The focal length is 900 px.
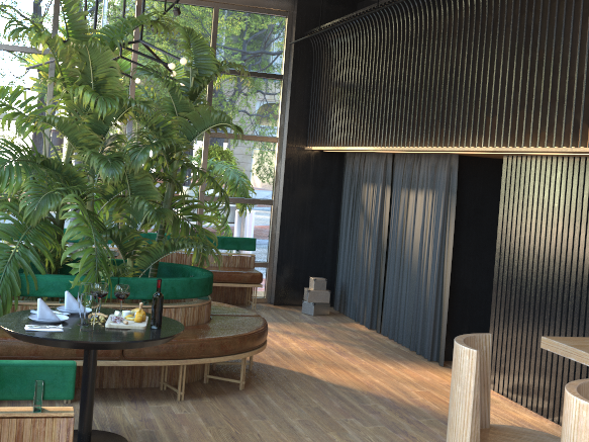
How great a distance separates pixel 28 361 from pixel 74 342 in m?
0.96

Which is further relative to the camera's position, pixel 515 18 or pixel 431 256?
pixel 431 256

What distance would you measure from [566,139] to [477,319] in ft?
10.8

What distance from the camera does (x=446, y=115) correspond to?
7.75 m

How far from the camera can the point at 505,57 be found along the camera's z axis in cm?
686

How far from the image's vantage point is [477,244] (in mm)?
8884

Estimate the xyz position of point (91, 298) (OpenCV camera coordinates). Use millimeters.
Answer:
(-1163, 443, 5193)

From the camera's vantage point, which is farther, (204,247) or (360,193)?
(360,193)

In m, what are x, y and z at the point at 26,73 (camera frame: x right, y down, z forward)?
(-3.20, -1.77, 10.69)

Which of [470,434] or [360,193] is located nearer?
[470,434]

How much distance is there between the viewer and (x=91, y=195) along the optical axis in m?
7.44

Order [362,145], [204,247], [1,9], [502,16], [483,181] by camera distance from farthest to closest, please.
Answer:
[1,9] > [362,145] > [483,181] > [204,247] > [502,16]

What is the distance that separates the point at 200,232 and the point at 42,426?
14.7 feet

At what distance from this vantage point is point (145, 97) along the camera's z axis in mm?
11118

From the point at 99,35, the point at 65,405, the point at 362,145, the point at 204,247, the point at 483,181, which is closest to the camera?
the point at 65,405

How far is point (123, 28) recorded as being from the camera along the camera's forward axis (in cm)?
801

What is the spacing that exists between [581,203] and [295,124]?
211 inches

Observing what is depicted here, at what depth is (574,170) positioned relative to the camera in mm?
6762

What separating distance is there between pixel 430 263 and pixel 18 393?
18.4 feet

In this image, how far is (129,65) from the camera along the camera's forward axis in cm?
1103

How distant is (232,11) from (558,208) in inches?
230

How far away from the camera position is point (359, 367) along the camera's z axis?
829 cm

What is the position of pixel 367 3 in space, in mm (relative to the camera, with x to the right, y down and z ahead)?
(917, -2752, 11225)
